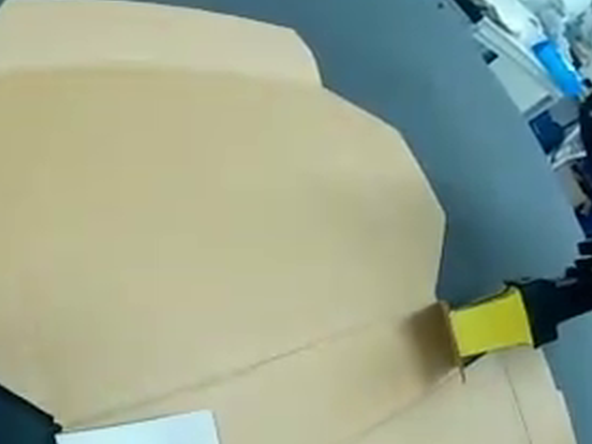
### What's the camera depth reading for pixel (x=86, y=5)?
A) 9.0 cm
B) 19.8 cm
B

### Let me check the distance from pixel (x=185, y=114) to pixel (x=151, y=427).
A) 13.3 cm
B) 26.0 cm
A

### Report the depth value at pixel (x=149, y=56).
A) 20.0 cm
B) 11.3 cm
A

### Tell me the distance between the camera and pixel (x=121, y=410).
A) 5.8 cm
B) 11.6 cm
C) 23.0 cm
D) 45.5 cm
B

### When you look at this photo, can you tell me which of the two, pixel (x=151, y=427) or pixel (x=185, y=114), is positioned farther away from the camera that took it?
A) pixel (x=185, y=114)
B) pixel (x=151, y=427)
A

### How much distance separates the camera from pixel (x=339, y=442)?
A) 15.6 cm
B) 30.3 cm
A

